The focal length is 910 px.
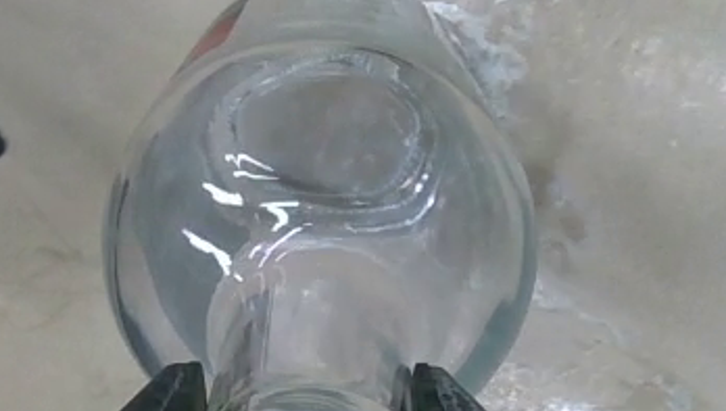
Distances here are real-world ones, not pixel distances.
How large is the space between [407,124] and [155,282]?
2.17 inches

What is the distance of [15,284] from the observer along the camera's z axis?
381 millimetres

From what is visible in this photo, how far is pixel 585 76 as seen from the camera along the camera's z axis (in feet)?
1.000

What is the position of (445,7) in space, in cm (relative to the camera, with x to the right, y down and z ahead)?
(2.8, -6.7, 31.8)

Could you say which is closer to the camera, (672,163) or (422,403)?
(422,403)

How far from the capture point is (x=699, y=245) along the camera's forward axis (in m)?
0.296

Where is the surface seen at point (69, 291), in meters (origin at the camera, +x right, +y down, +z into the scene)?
(-0.123, 0.036, 0.373)

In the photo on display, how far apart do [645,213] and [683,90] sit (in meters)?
0.040

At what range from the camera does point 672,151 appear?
297 mm

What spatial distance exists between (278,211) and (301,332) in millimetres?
23

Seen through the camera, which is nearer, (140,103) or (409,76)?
(409,76)

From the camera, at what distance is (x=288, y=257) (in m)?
0.158

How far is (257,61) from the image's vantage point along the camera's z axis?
16.5 cm

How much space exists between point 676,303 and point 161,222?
0.194 metres

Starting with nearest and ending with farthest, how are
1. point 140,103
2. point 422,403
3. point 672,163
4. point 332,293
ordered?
point 422,403 → point 332,293 → point 672,163 → point 140,103

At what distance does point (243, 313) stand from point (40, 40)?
256 millimetres

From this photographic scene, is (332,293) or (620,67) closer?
(332,293)

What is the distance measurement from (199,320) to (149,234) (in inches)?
0.73

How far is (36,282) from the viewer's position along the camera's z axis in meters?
0.378

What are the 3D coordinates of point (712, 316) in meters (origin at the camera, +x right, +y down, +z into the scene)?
(0.112, 0.036, 0.295)

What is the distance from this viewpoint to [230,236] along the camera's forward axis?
16.3cm

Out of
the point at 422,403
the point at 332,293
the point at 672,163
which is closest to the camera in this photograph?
the point at 422,403

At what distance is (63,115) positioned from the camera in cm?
37.0
